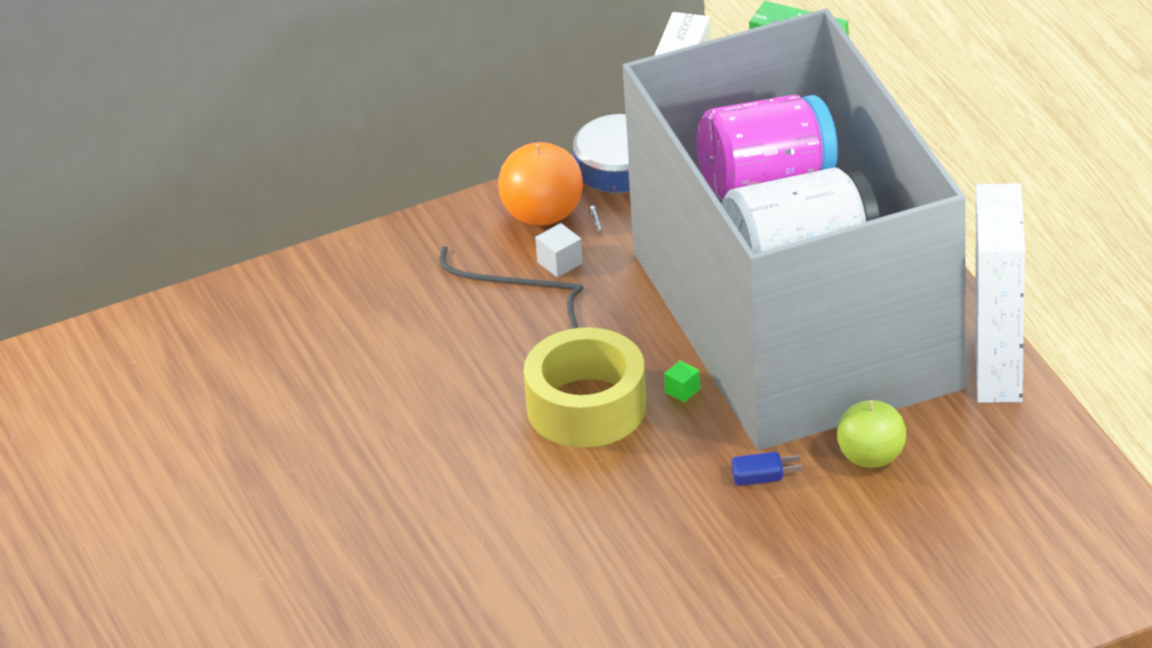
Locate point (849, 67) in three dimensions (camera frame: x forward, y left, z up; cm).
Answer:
(401.4, -24.6, 23.2)

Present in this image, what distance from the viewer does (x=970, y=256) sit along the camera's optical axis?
5146 mm

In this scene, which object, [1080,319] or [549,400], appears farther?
[1080,319]

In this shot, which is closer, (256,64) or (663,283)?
(663,283)

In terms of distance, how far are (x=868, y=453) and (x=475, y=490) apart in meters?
0.346

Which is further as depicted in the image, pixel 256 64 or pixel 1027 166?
pixel 1027 166

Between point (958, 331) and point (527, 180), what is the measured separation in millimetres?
456

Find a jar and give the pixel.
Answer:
(765, 142)

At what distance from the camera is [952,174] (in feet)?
17.262

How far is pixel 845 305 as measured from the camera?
3853 mm

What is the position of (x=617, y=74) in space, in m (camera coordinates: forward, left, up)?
(4.568, -0.043, 0.256)

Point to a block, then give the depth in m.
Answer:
(559,250), 4.099 m

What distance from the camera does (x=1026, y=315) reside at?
5.061m

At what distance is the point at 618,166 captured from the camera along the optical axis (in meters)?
4.182

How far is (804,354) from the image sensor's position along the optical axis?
12.697 feet

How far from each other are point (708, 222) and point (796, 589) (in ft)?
1.095

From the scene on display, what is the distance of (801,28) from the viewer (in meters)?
4.040

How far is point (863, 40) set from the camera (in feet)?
17.944

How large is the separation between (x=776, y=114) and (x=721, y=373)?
0.775ft
